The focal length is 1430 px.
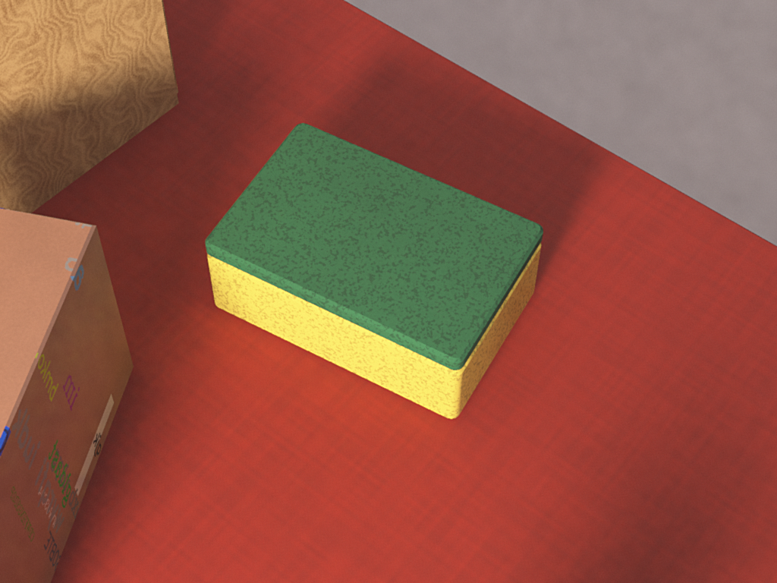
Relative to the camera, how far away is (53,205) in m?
0.48

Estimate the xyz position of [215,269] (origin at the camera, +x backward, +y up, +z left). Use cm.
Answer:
(-43.7, 0.7, 5.3)

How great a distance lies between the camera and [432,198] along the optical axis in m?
0.44

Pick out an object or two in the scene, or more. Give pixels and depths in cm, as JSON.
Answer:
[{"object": "sponge", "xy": [375, 267], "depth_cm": 42.4}]

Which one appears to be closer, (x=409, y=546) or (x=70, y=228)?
(x=70, y=228)

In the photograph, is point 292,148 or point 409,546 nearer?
point 409,546

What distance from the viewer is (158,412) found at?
43.5cm

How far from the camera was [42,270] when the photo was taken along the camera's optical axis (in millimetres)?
375

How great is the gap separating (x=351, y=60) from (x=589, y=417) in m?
0.17

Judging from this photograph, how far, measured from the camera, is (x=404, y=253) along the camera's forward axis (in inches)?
16.81

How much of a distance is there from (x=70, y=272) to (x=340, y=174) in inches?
4.02

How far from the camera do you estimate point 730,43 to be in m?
0.92

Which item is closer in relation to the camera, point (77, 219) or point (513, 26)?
point (77, 219)

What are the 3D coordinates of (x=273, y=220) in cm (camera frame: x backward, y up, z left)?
(-43.4, 2.2, 3.5)

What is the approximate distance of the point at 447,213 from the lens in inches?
17.15

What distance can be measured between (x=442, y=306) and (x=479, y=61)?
27.91 inches

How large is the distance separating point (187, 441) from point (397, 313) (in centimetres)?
7.5

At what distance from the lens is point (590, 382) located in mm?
442
